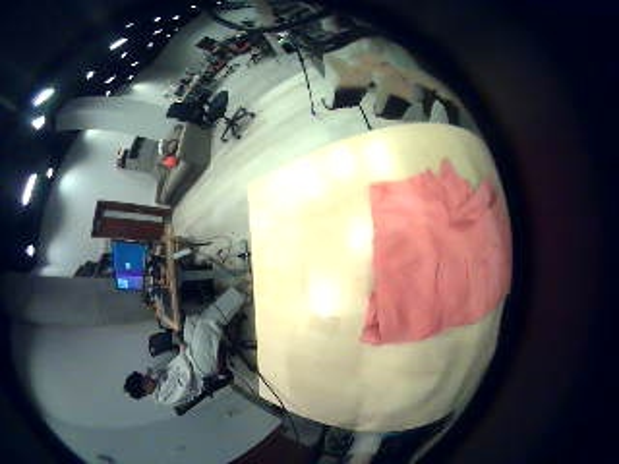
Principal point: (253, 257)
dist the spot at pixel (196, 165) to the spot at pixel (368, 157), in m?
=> 2.77
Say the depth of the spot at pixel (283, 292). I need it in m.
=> 0.36
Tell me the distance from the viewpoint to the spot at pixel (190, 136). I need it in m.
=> 2.01
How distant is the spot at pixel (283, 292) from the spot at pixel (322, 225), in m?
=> 0.19
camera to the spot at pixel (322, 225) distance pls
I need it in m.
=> 0.30
